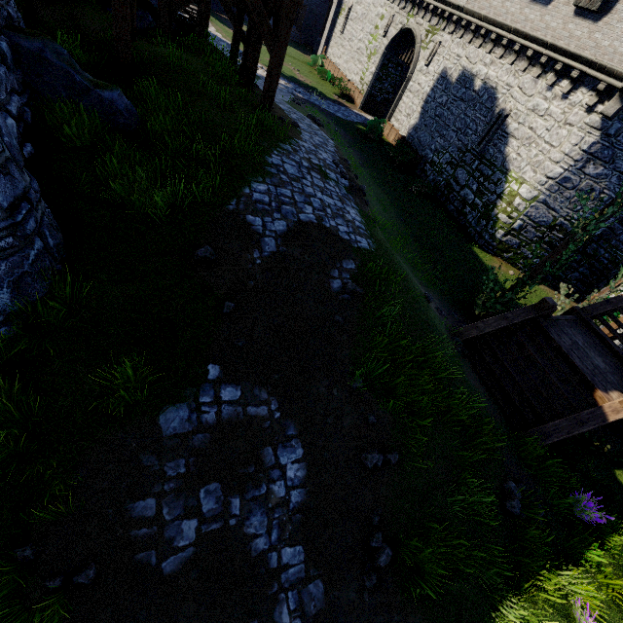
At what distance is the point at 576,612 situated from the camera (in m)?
5.46

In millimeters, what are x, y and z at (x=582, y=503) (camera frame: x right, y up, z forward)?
(5779, -4099, 6641)

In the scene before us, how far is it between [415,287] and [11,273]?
25.1ft

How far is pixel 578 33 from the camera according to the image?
13.6 metres

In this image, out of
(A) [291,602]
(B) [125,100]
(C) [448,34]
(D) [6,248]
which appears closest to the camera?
(D) [6,248]

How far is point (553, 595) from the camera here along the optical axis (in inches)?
216

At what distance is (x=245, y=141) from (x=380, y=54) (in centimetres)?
2703

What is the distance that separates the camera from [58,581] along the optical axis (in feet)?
11.4

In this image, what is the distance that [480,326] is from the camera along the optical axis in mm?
9000

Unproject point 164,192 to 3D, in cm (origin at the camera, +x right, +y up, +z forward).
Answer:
(-268, 218, 570)

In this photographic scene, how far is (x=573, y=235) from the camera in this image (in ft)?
30.4

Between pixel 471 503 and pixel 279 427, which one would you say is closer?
pixel 279 427

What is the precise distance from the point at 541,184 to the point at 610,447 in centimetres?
1235

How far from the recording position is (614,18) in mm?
12570

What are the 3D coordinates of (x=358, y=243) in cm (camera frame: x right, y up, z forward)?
(115, 165, 758)

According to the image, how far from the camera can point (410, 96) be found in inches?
918

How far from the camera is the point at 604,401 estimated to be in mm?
7719

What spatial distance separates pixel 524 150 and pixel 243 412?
755 inches

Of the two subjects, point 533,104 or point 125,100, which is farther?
point 533,104

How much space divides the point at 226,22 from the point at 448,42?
23953 mm

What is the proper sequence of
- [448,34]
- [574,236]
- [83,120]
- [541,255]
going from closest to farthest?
[83,120]
[574,236]
[541,255]
[448,34]

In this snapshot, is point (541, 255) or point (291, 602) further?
point (541, 255)

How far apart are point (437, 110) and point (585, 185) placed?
35.9ft
